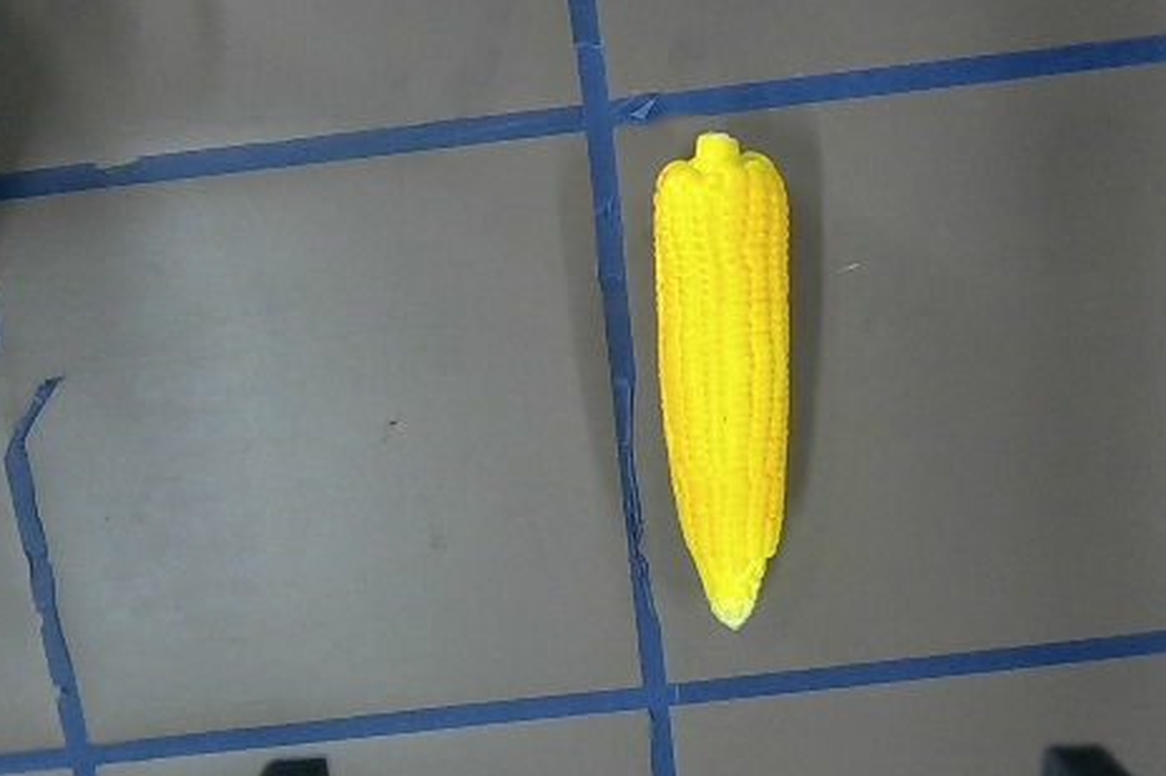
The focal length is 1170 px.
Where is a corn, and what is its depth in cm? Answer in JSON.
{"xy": [719, 199], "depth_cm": 39.9}
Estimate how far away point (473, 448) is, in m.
0.468
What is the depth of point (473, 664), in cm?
48.8
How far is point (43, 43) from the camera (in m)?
0.433
